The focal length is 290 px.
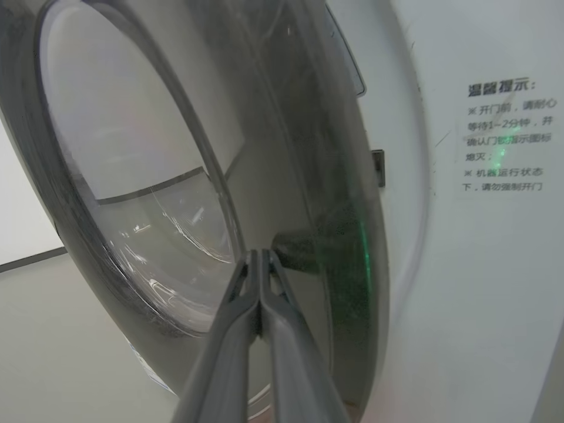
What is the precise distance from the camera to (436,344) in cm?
20.4

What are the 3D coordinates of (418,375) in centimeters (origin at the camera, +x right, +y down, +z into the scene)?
(10.4, 12.5, 22.3)

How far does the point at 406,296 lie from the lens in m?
0.211

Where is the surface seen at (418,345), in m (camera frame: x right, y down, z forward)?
(0.098, 0.097, 0.214)

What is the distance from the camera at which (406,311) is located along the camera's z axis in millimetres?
215

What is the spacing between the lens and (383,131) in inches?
7.18

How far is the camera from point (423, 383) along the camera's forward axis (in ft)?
0.734

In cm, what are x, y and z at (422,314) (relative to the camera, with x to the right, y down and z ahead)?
(9.7, 7.1, 20.7)

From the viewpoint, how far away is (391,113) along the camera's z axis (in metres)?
0.177

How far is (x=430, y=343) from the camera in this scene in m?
0.207

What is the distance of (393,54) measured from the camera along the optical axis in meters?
0.165

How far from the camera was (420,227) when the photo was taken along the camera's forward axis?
0.194 metres
